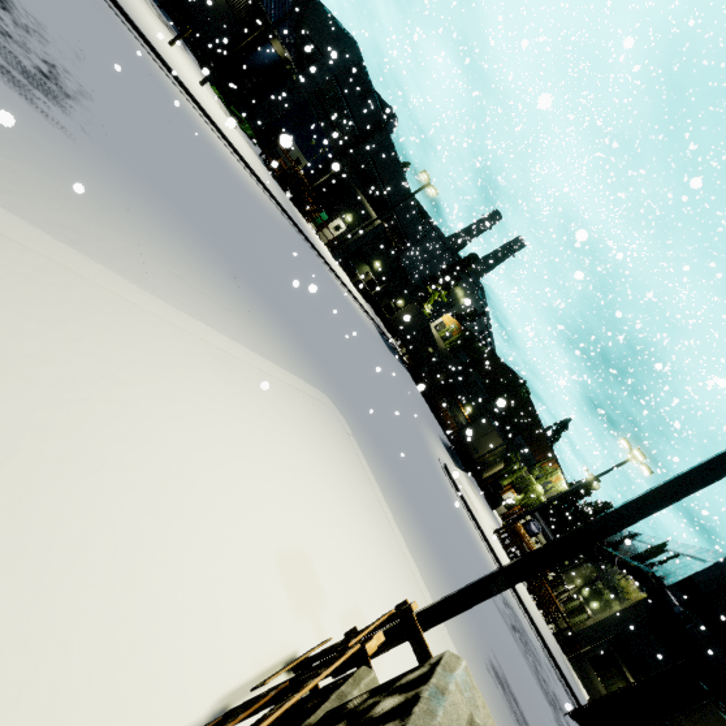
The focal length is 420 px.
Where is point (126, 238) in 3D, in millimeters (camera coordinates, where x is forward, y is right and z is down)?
(6206, -3448, -1809)

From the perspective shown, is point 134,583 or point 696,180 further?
point 696,180

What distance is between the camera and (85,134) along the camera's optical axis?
696 centimetres

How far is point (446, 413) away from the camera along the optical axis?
160 feet

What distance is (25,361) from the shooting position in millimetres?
3156

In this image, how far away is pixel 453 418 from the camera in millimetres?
48395

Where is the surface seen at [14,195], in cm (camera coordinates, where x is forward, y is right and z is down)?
(457, -371, -178)

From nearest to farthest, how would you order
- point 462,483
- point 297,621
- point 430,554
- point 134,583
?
point 134,583, point 297,621, point 430,554, point 462,483

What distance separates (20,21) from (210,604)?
31.9 feet

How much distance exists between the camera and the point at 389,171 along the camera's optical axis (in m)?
41.2

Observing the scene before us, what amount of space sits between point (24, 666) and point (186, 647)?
3.55ft

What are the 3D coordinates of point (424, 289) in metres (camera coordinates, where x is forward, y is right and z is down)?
(51.68, 7.76, -9.05)

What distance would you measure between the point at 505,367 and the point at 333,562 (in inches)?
1799

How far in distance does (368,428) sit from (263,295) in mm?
5185

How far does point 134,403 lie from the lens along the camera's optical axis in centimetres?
393

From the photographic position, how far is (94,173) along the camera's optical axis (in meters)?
6.46

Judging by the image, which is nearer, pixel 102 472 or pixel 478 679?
pixel 102 472

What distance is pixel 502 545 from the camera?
85.2 feet

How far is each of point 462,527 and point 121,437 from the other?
57.7ft

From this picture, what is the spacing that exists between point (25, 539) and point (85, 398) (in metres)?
1.28

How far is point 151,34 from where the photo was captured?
1685 centimetres

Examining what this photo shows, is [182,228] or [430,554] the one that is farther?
[430,554]

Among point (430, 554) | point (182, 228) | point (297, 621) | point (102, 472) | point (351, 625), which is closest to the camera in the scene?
point (102, 472)
